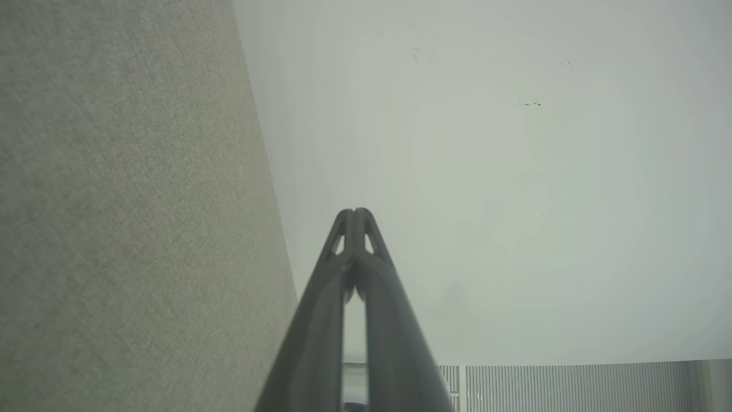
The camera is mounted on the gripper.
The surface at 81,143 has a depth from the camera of 13.0cm.
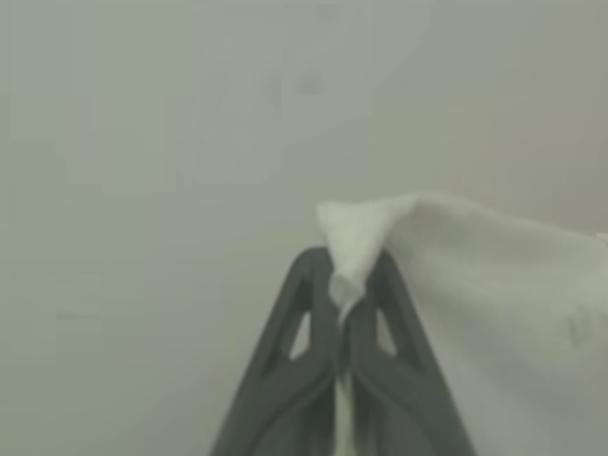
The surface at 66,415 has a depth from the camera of 32.8cm.
